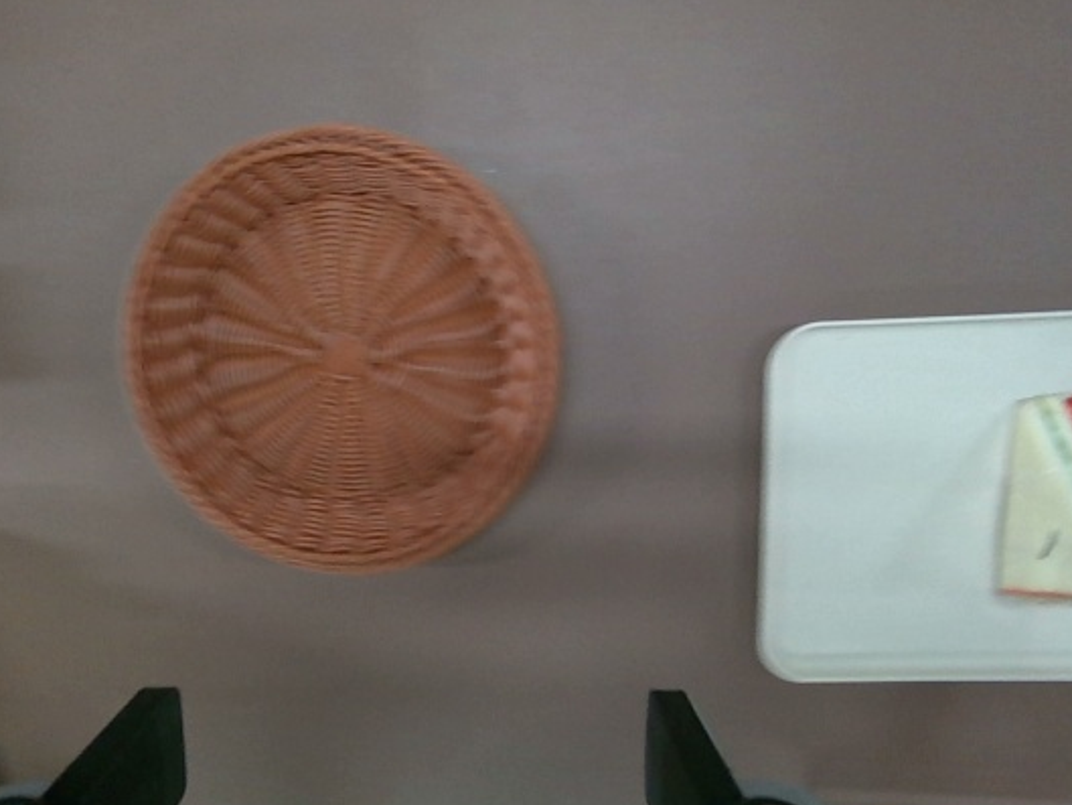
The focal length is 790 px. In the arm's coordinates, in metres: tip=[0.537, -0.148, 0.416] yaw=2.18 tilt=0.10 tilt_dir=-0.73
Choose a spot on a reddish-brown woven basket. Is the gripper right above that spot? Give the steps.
Reddish-brown woven basket: pixel (343, 343)
Spot straight below the gripper: (512, 422)
Gap right in the image ≈ -0.120 m
Gap up in the image ≈ 0.051 m
Image right, in the arm's axes = (cos(yaw), sin(yaw)) = (cos(2.18), sin(2.18)) = (-0.572, 0.820)
Image up, in the arm's axes = (-sin(yaw), cos(yaw)) = (-0.820, -0.572)
Move = gap right * image right + gap up * image up = -0.120 * (-0.572, 0.820) + 0.051 * (-0.820, -0.572) = (0.027, -0.128) m
New position = tip + move = (0.537, -0.148) + (0.027, -0.128) = (0.564, -0.276) m
Length of the move = sqrt(0.027^2 + (-0.128)^2) = 0.131 m
Lined up (within 0.02 m)? 0.131 >= 0.02, so no
